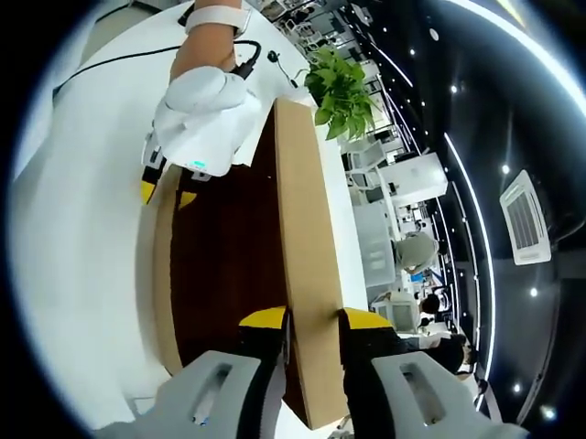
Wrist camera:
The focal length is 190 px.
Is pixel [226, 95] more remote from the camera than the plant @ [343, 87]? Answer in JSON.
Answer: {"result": false}
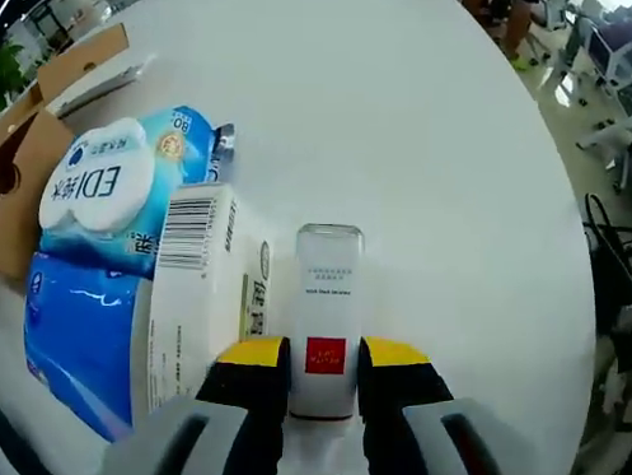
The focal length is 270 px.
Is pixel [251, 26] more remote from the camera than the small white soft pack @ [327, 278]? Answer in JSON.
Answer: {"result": true}
